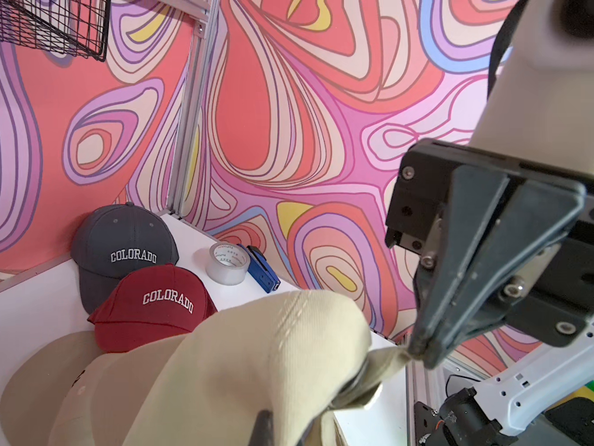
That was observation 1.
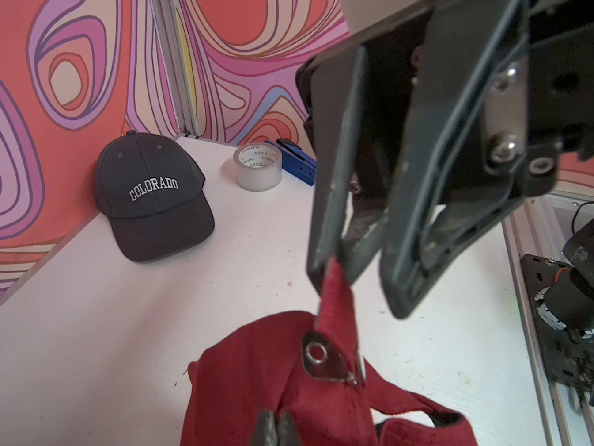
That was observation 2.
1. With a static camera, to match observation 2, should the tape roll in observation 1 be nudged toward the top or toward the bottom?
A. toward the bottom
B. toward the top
B.
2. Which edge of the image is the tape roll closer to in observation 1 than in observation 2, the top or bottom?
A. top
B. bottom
B.
